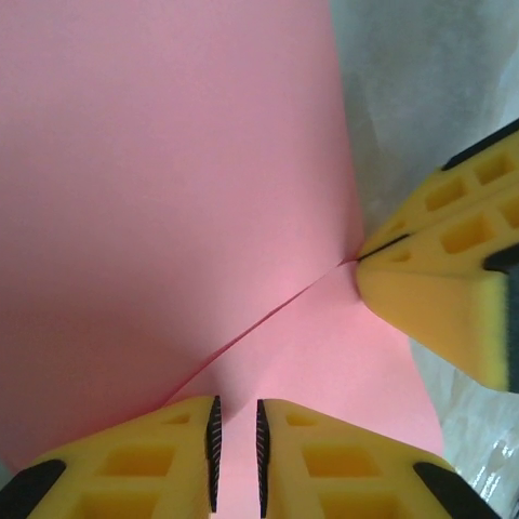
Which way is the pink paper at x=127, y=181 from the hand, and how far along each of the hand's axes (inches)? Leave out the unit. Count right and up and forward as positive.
-0.8, 2.0, 0.2
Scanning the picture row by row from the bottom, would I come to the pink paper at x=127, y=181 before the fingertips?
no
